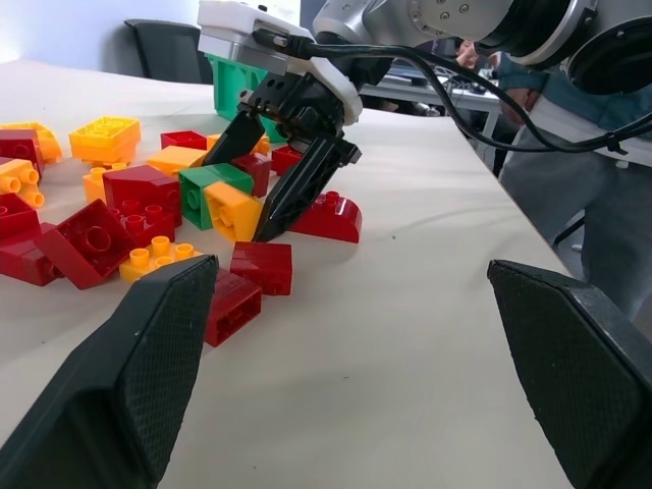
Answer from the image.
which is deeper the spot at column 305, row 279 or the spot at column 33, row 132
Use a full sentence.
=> Between the spot at column 305, row 279 and the spot at column 33, row 132, the more distant from the lens is the spot at column 33, row 132.
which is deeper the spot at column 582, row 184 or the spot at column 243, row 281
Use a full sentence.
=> Between the spot at column 582, row 184 and the spot at column 243, row 281, the more distant from the lens is the spot at column 582, row 184.
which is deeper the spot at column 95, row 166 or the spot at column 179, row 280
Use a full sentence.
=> Between the spot at column 95, row 166 and the spot at column 179, row 280, the more distant from the lens is the spot at column 95, row 166.
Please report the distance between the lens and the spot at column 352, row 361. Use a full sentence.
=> In camera coordinates, the spot at column 352, row 361 has a depth of 7.3 inches.
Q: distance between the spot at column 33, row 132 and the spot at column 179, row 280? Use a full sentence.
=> From the spot at column 33, row 132 to the spot at column 179, row 280 it is 12.3 inches.
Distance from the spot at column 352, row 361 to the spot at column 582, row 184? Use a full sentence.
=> A string stretched from the spot at column 582, row 184 to the spot at column 352, row 361 would measure 36.2 inches.
